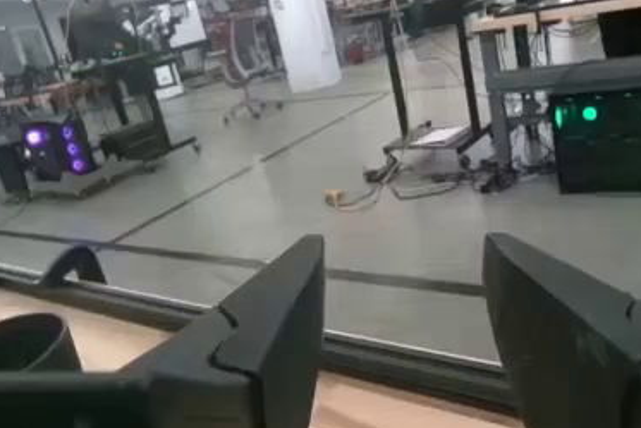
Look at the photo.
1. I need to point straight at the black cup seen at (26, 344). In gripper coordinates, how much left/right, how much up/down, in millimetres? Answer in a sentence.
In the tool frame, pointing the fingers straight at the black cup seen at (26, 344) calls for a shift of 185 millimetres left and 144 millimetres down.
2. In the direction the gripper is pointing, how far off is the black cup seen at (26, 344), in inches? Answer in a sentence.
The approach-axis offset between the TCP and the black cup seen at (26, 344) is 6 inches.
